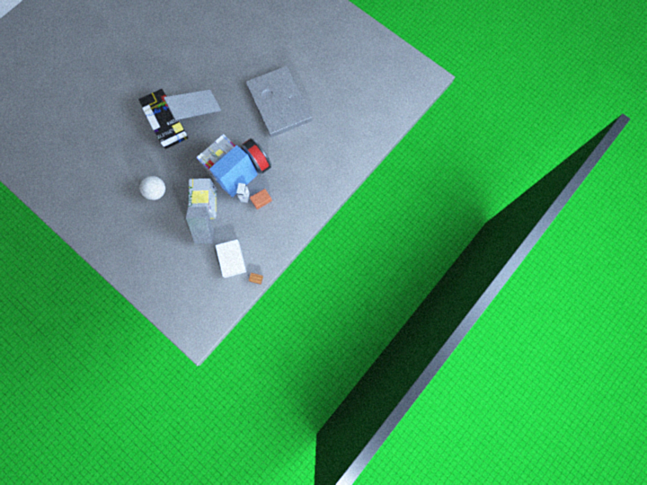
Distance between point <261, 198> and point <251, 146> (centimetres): 12
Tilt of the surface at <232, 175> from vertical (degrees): 12
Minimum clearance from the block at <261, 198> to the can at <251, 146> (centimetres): 4
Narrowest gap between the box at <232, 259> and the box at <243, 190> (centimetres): 10
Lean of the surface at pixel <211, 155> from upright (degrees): 90
